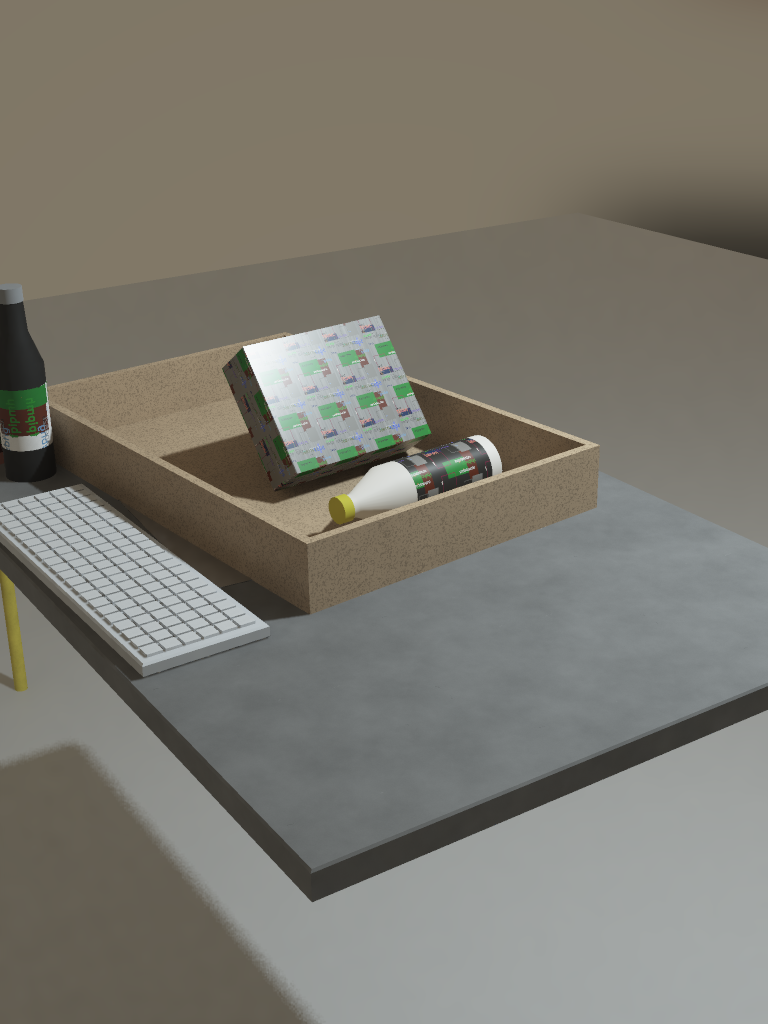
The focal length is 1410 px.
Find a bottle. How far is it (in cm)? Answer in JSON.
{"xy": [23, 396], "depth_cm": 164.0}
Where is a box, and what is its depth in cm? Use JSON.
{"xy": [325, 401], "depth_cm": 163.8}
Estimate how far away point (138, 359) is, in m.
5.351
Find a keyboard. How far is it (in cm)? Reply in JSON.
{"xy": [124, 581], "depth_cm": 139.2}
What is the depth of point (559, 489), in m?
1.536
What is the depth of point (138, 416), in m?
1.863
